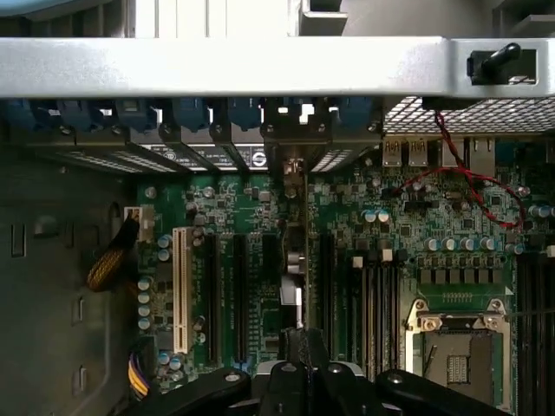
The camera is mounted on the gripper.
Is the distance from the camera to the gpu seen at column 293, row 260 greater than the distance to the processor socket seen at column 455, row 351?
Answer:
no
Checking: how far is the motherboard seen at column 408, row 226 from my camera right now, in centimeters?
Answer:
approximately 24.7 centimeters
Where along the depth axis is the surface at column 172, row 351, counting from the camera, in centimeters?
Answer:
approximately 24.2 centimeters
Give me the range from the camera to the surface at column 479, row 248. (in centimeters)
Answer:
approximately 24.7 centimeters
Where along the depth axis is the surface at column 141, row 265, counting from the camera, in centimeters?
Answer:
approximately 24.6 centimeters
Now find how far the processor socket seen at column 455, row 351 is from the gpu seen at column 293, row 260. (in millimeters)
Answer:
approximately 153 millimeters
